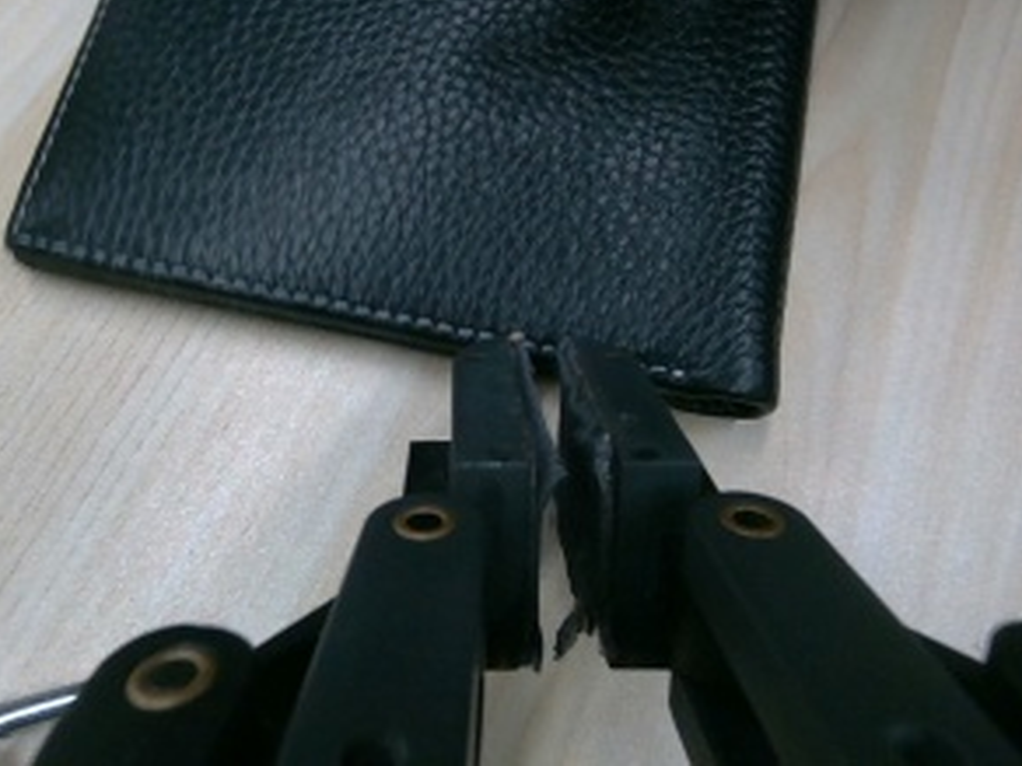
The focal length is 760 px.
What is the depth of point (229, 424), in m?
0.113
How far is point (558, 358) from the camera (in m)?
0.092
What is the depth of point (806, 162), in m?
0.129
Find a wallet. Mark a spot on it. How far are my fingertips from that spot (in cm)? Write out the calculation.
Where the fingertips would meet: pixel (544, 397), depth ≈ 11.4 cm
Wallet: pixel (421, 134), depth ≈ 12.1 cm
Forward = object depth − fingertip depth = 12.1 − 11.4 = 0.7 cm
Right of the fingertips ≈ -1.9 cm
Down from the fingertips ≈ -4.1 cm
Total distance = √(forward² + right² + down²) = √(0.7² + (-1.9)² + (-4.1)²) = 4.6 cm
